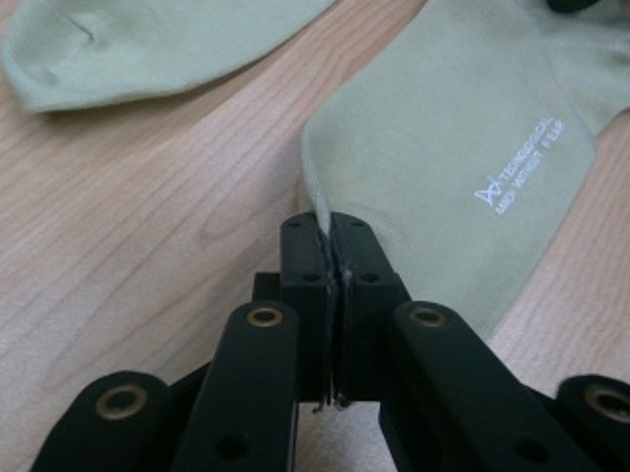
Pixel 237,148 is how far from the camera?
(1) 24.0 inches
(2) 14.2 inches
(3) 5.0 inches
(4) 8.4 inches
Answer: (3)
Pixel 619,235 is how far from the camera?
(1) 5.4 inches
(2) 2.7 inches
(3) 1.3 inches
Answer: (1)
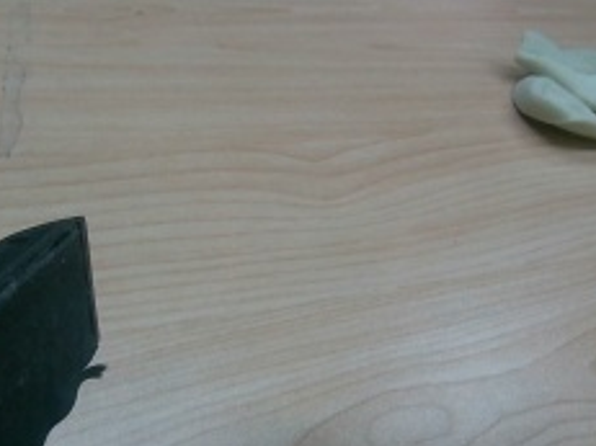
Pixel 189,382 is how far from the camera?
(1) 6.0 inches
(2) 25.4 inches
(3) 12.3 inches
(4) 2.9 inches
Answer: (1)
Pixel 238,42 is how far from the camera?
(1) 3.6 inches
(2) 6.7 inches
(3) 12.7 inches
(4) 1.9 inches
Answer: (3)
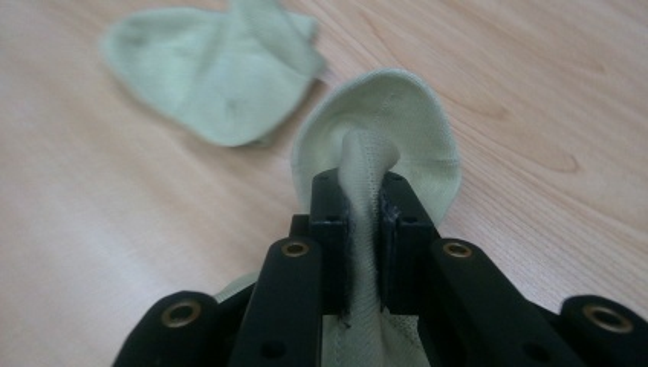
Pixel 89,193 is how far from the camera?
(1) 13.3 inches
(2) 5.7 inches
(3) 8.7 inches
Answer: (2)
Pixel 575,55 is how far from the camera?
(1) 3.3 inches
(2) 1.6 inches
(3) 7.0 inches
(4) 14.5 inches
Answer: (3)
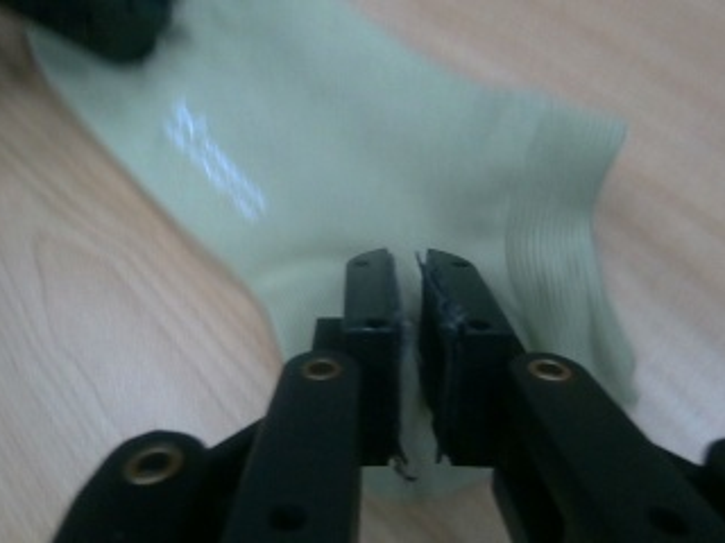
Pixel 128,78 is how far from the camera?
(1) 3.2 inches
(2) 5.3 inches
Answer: (2)
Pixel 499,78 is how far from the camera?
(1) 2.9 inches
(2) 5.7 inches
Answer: (2)
